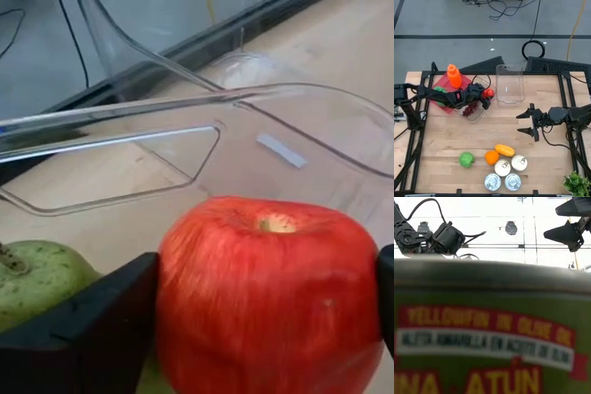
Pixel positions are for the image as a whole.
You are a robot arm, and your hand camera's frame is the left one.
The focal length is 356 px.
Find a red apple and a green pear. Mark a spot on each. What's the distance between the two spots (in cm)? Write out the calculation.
Red apple: at (268, 289), depth: about 8.2 cm
Green pear: at (11, 286), depth: about 8.8 cm
Difference across the image: about 6.4 cm
Depth difference = 8.8 - 8.2 = 0.6 cm
Straight-line distance = sqrt(difference across the image^2 + depth difference^2) = sqrt(6.4^2 + 0.6^2) = 6.4 cm
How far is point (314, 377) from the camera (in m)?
0.08
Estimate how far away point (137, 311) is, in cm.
8.5
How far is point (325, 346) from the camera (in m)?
0.08
